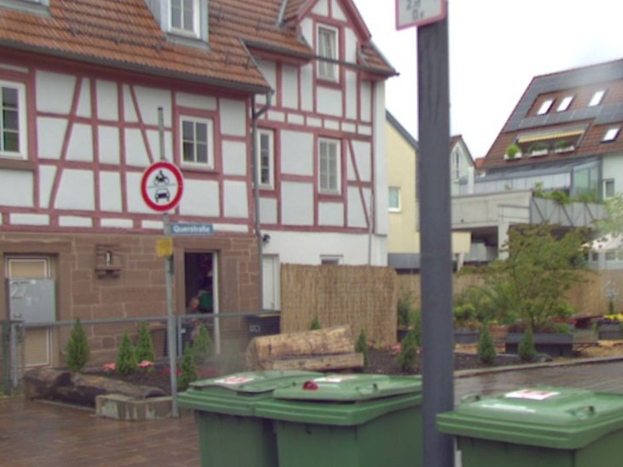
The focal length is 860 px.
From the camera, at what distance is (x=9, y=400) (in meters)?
12.6

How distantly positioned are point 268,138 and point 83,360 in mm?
8702

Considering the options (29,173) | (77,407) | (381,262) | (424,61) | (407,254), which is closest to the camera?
(424,61)

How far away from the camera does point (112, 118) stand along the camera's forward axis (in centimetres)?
1579

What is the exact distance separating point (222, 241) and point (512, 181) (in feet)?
103

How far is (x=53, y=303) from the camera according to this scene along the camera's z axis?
48.9 ft

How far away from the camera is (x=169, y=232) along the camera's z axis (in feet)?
54.1

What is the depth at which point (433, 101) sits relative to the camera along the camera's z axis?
11.2ft

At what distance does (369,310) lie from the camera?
18.3 m

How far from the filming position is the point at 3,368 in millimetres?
12849

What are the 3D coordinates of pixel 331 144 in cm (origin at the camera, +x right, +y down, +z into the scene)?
(49, -214, 2144)

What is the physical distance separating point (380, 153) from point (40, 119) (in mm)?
9846

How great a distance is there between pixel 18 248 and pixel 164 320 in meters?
2.71

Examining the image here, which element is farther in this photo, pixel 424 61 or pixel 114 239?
pixel 114 239

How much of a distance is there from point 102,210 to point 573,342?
9391 mm

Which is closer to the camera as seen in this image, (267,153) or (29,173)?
(29,173)

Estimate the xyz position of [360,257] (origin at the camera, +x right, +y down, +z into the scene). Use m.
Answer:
(1.25, 0.60, 21.87)

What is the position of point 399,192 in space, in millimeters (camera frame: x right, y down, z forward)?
(3740, -1691, 36745)

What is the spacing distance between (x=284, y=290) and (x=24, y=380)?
8.27m

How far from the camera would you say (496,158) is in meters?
50.5

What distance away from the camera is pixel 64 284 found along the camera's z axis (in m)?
14.9

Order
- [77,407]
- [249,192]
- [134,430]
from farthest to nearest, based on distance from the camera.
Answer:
[249,192] → [77,407] → [134,430]

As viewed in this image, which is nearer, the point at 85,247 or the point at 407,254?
the point at 85,247
